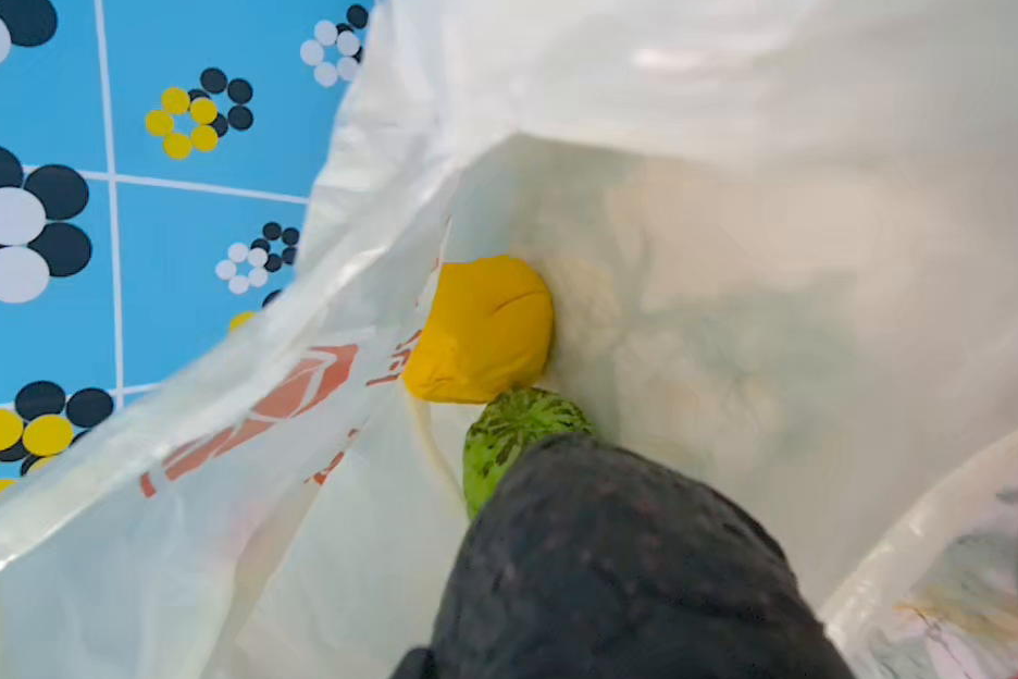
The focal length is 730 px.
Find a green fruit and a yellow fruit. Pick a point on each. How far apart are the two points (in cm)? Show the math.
Green fruit: at (525, 417), depth ~ 32.7 cm
Yellow fruit: at (482, 349), depth ~ 34.5 cm
Gap across the image ~ 3.5 cm
Depth gap = 34.5 - 32.7 = 1.8 cm
Straight-line distance = sqrt(gap across the image**2 + depth gap**2) = sqrt(3.5**2 + 1.8**2) = 3.9 cm
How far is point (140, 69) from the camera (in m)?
0.503
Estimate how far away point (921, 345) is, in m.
0.212
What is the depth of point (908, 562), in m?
0.220
